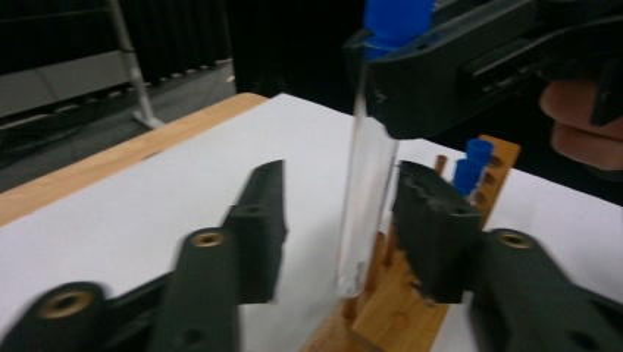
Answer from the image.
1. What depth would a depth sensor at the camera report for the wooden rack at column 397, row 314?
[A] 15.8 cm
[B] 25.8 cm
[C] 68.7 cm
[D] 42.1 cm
[A] 15.8 cm
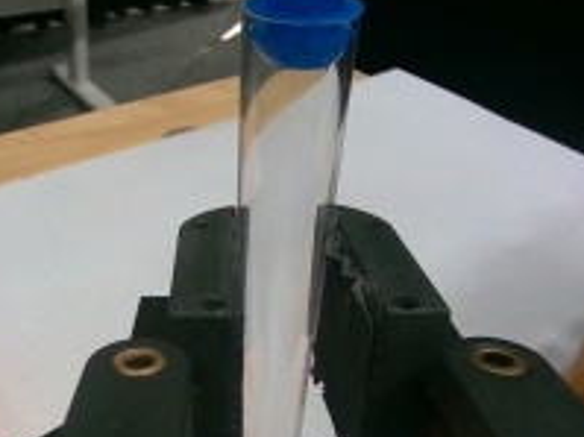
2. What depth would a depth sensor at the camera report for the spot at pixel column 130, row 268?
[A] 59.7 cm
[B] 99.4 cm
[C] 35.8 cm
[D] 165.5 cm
[C] 35.8 cm
